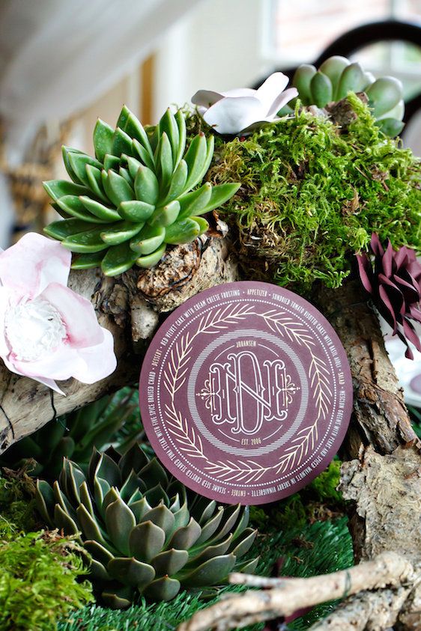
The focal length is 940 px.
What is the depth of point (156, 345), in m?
0.49
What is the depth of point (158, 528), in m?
0.45
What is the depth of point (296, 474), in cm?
50.3
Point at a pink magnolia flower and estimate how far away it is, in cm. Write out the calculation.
Pixel: (244, 105)
Edge pixels: (201, 115), (297, 92)
Apparent size = √((297 - 201)² + (115 - 92)²) = 99 px
Real size ≈ 5.4 cm
Depth = focal length · real size / apparent size = 940 · 5.4 / 99 = 51.3 cm
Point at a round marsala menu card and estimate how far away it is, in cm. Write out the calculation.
Pixel: (246, 392)
Edge pixels: (240, 501), (252, 283)
Apparent size = √((252 - 240)² + (501 - 283)²) = 218 px
Real size ≈ 11.7 cm
Depth = focal length · real size / apparent size = 940 · 11.7 / 218 = 50.4 cm
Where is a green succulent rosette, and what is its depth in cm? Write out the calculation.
Pixel: (145, 528)
Edge pixels: (37, 484), (253, 569)
Apparent size = √((253 - 37)² + (569 - 484)²) = 232 px
Real size ≈ 11.5 cm
Depth = focal length · real size / apparent size = 940 · 11.5 / 232 = 46.6 cm
